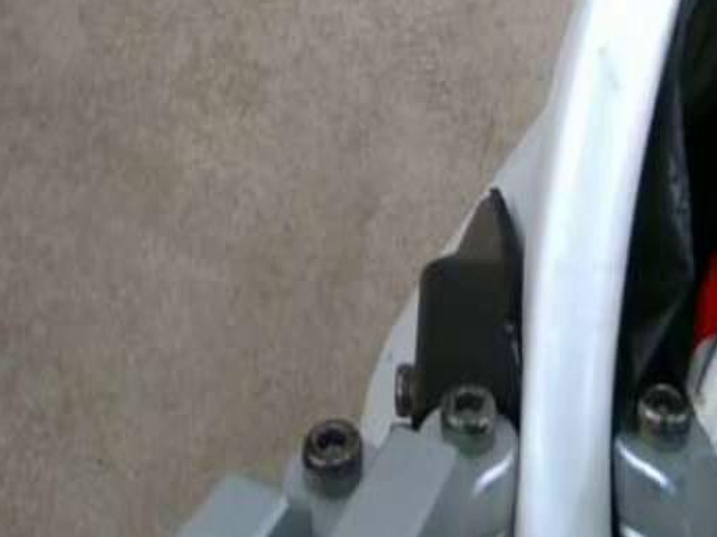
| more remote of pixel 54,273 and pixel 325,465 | Pixel 54,273 |
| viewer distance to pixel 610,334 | 9.7 centimeters |
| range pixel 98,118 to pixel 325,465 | 40.5 centimeters |
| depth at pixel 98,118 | 45.8 centimeters |
